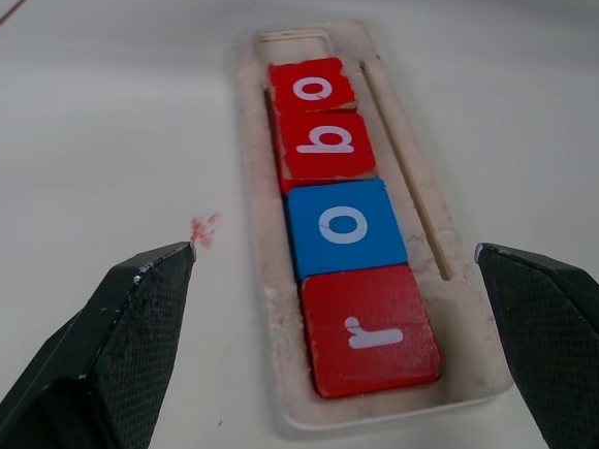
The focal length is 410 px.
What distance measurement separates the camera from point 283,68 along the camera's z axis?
163 millimetres

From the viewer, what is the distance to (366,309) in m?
0.107

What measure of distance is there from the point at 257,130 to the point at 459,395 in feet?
0.356

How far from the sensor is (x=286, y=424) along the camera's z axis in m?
0.101

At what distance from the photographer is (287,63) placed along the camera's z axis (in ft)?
0.572

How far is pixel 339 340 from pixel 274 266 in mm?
30

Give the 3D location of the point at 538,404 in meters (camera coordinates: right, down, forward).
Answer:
(0.045, 0.034, 0.076)

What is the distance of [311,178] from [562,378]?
0.086 meters

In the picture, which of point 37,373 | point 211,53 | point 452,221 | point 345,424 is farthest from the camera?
point 211,53

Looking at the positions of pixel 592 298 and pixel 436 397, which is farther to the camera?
pixel 436 397

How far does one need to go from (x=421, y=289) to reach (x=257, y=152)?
0.073m

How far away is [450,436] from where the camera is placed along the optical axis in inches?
3.93

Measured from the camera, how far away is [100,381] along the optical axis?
5.8cm

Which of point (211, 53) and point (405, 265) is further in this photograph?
point (211, 53)

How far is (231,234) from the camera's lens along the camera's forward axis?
131 mm

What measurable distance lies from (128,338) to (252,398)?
49 millimetres

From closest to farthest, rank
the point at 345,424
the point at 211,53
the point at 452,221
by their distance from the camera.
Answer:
1. the point at 345,424
2. the point at 452,221
3. the point at 211,53

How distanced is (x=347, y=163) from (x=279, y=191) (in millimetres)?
24

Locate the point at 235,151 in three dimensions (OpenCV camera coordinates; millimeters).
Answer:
(-23, -27, 150)

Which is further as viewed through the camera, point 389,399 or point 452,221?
point 452,221

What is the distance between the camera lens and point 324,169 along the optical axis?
13.4 cm

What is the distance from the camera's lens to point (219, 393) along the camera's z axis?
102 millimetres

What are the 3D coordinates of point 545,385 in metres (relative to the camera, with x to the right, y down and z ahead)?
(0.045, 0.029, 0.073)
